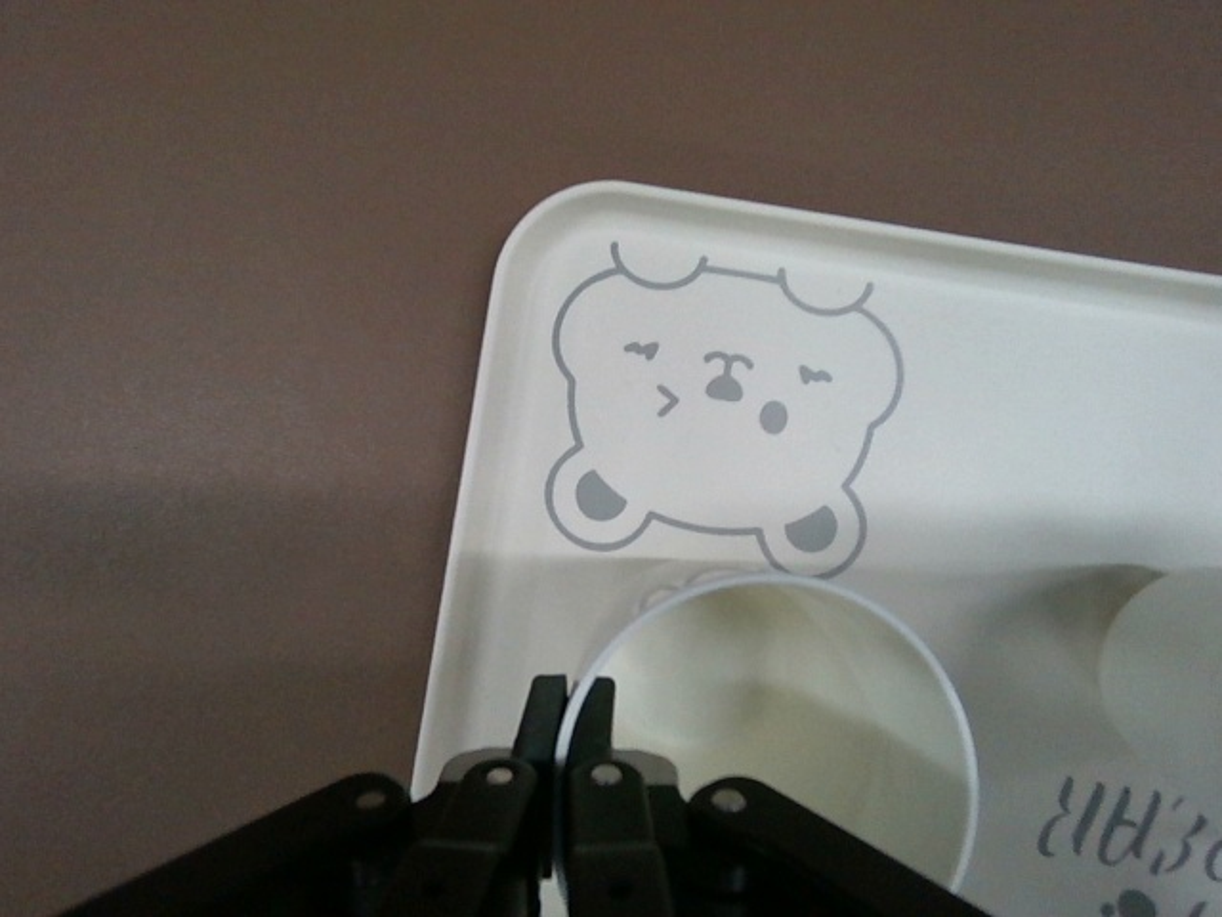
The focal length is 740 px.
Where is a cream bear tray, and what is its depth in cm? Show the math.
Position in the image: (961, 428)
Edge pixels: (461, 493), (1125, 598)
Size in pixels = √((1125 - 461)² + (598 - 493)²) = 672 px
True size ≈ 19.5 cm
Depth = focal length · true size / size in pixels = 740 · 19.5 / 672 = 21.5 cm
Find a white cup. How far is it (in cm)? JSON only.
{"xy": [778, 679], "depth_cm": 21.2}
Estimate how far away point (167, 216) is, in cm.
22.2
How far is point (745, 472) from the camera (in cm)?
21.6
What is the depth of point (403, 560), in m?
0.22
